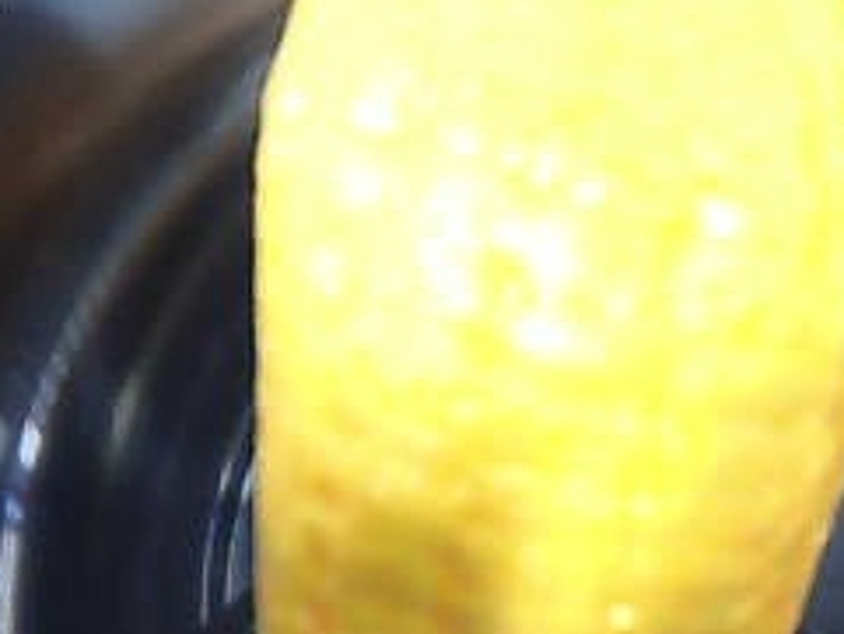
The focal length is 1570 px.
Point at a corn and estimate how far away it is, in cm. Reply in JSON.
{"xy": [565, 499], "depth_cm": 8.8}
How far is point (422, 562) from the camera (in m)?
0.091
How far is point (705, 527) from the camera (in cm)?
9.1
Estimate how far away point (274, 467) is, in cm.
9.9
